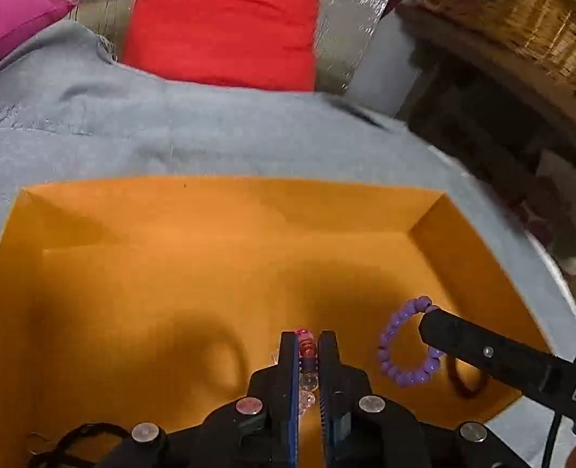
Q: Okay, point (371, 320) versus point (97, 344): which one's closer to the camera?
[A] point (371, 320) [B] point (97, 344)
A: [B] point (97, 344)
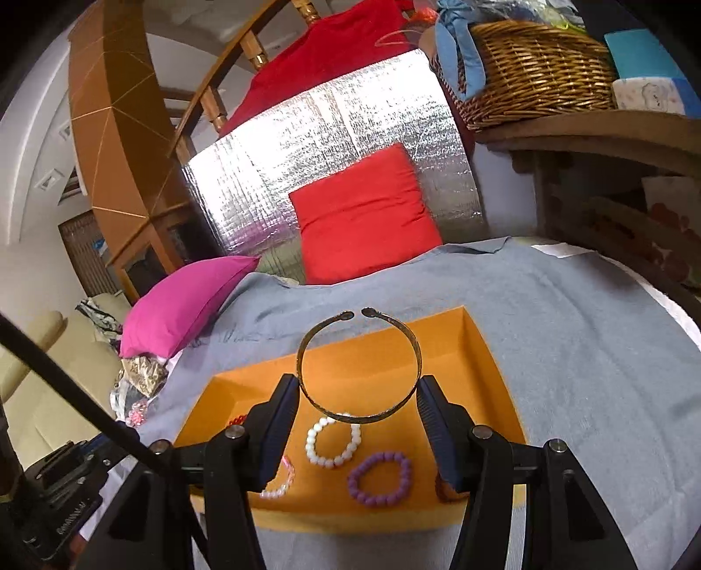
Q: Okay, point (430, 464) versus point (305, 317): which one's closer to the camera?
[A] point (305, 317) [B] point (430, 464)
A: [B] point (430, 464)
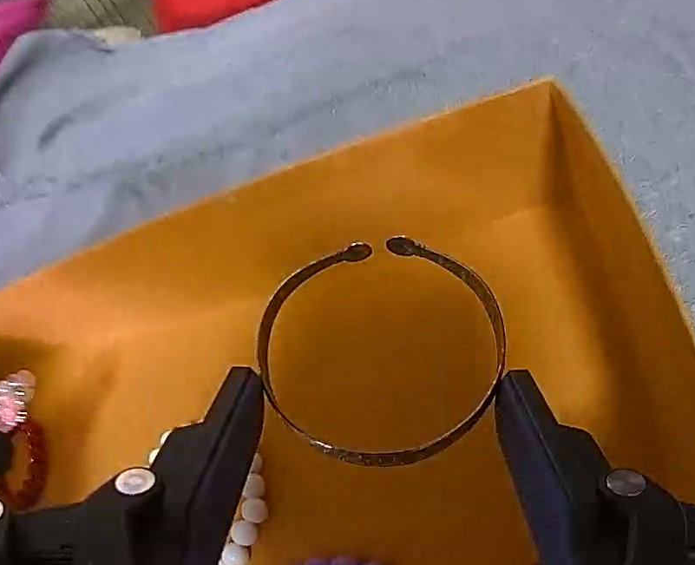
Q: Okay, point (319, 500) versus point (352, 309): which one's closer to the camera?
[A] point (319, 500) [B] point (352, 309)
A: [A] point (319, 500)
